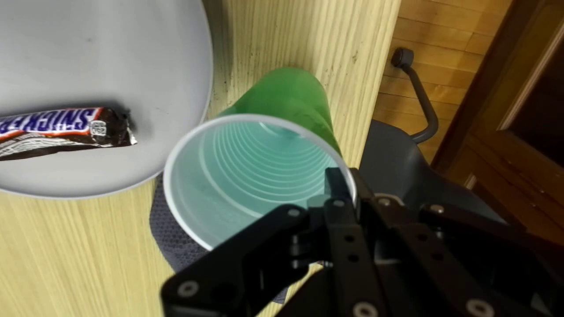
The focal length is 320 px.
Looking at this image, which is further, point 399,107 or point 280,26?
point 399,107

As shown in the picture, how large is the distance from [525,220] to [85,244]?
95.8 cm

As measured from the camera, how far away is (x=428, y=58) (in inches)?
39.90

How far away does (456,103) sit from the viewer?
1.103 m

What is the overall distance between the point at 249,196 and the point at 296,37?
0.444ft

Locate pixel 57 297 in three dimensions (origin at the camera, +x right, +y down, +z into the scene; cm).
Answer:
(-27.2, 17.1, 38.4)

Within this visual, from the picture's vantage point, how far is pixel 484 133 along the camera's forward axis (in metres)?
0.961

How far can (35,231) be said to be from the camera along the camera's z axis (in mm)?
328

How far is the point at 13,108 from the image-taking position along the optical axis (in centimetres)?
25.6

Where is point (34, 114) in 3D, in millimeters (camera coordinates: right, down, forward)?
(-189, -30, 243)

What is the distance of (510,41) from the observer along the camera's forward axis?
36.13 inches

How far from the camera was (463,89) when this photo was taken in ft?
3.534

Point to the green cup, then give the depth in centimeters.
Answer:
(251, 172), 21.0 centimeters

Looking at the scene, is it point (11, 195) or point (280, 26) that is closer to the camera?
point (280, 26)

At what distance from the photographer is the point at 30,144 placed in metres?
0.251

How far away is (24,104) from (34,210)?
0.386 ft

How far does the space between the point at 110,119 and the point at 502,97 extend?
3.310ft

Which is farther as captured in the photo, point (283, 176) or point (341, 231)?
point (283, 176)
